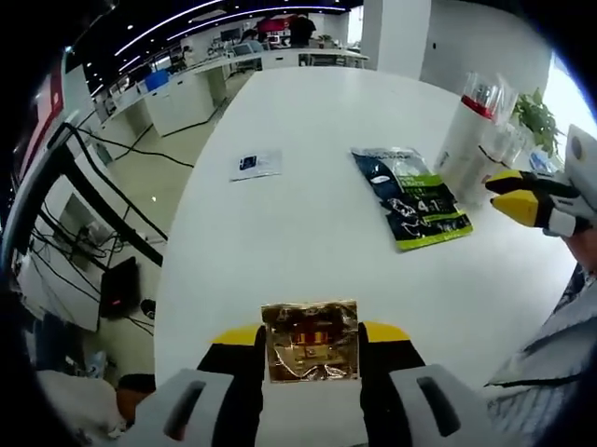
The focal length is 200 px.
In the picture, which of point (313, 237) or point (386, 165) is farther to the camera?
point (386, 165)

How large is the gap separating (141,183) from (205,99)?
125.1 cm

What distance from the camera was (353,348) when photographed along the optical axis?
0.318 feet

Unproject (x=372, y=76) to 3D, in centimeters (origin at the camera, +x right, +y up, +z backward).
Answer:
(26.4, 64.2, -57.0)

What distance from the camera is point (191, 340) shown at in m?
0.126

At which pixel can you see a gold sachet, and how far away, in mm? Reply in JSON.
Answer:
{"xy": [311, 341], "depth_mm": 103}

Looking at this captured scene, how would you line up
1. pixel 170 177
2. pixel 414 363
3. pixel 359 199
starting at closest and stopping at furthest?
pixel 414 363 → pixel 359 199 → pixel 170 177

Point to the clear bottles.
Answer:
(478, 130)

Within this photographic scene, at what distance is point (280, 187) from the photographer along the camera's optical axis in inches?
8.33

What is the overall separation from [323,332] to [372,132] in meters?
0.305

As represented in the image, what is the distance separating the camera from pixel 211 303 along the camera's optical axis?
0.475ft

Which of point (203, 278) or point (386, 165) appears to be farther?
point (386, 165)

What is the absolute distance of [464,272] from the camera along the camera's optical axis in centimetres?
15.4

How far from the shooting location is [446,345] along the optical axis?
119 millimetres

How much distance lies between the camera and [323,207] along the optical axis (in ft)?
0.644

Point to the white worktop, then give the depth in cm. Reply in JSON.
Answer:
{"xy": [308, 205], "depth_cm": 19.8}

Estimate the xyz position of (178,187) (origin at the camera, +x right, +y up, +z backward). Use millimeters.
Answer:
(-1025, 382, -1297)

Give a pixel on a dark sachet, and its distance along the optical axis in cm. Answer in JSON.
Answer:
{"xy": [412, 197], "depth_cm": 20.0}

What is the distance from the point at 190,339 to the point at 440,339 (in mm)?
212

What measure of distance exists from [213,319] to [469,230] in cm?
28.6

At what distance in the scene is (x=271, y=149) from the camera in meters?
0.253
